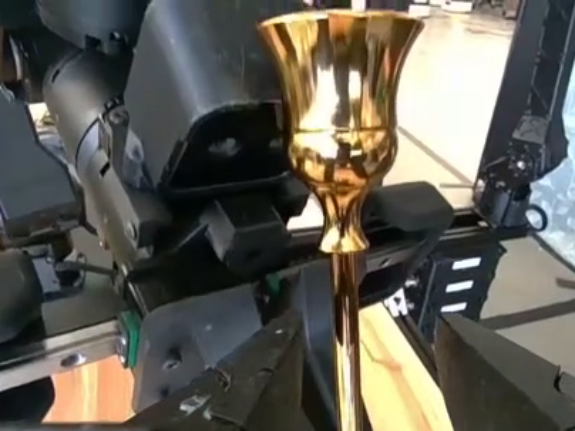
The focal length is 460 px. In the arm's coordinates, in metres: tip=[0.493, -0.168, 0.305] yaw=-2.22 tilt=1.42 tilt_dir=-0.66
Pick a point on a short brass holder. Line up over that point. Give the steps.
Short brass holder: pixel (340, 49)
Where the gripper would land: (361, 416)
Gap right in the image ~ -0.012 m
Gap up in the image ~ 0.009 m
Image right, in the arm's axes = (cos(yaw), sin(yaw)) = (cos(-2.22), sin(-2.22)) = (-0.605, -0.797)
Image up, in the arm's axes = (-sin(yaw), cos(yaw)) = (0.797, -0.605)
Move = gap right * image right + gap up * image up = -0.012 * (-0.605, -0.797) + 0.009 * (0.797, -0.605) = (0.014, 0.004) m
Target = tip + move = (0.493, -0.168) + (0.014, 0.004) = (0.507, -0.164) m
Length of the move = sqrt(0.014**2 + 0.004**2) = 0.015 m
Lined up before moving (within 0.02 m)? 0.015 < 0.02, so yes
